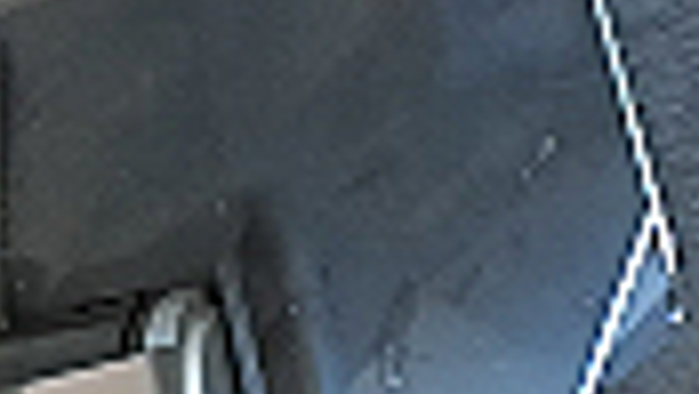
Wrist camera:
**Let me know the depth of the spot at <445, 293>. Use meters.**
0.390 m.

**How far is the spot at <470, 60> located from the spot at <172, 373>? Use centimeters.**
24.1 cm.

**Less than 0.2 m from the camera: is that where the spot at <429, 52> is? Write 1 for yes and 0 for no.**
0

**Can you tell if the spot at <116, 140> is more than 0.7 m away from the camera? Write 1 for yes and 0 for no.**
0

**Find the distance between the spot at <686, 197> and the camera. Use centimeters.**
66.0 cm.

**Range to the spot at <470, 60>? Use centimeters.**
41.6 cm.

